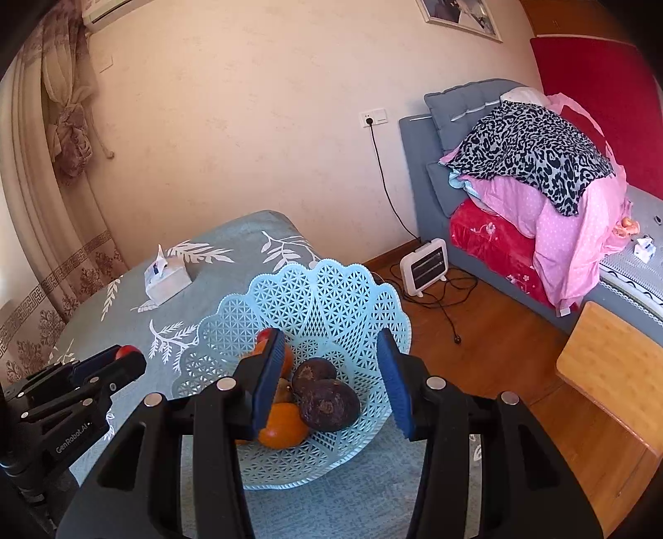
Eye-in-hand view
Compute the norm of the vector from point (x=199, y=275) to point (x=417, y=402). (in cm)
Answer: 50.0cm.
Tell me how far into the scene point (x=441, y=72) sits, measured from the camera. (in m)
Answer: 1.227m.
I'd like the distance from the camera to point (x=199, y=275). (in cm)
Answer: 47.5cm.
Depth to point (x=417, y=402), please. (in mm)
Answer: 73mm.
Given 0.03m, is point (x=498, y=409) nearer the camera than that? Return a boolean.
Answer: False
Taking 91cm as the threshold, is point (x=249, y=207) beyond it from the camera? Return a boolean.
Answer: True
